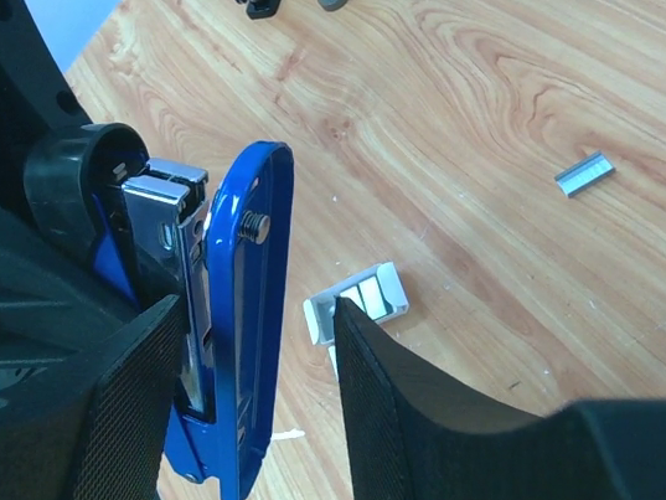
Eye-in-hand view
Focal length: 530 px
- Please report the distance between the lens and pixel <406, 71>.
- 38.1 centimeters.
- In this picture, how far from the camera is the stapler seen at <248, 302>?
- 14.1 centimeters.
- Which is further off, pixel <608, 58> or pixel <335, 144>?
- Pixel <335, 144>.
- Compute the depth of pixel <392, 242> in camera coordinates.
- 34.6 centimeters.
- How far into the scene is pixel <555, 32>, counting from the camera?
- 33.4 centimeters.
- In this picture, how far from the camera is pixel <305, 318>?
- 36.1 centimeters.
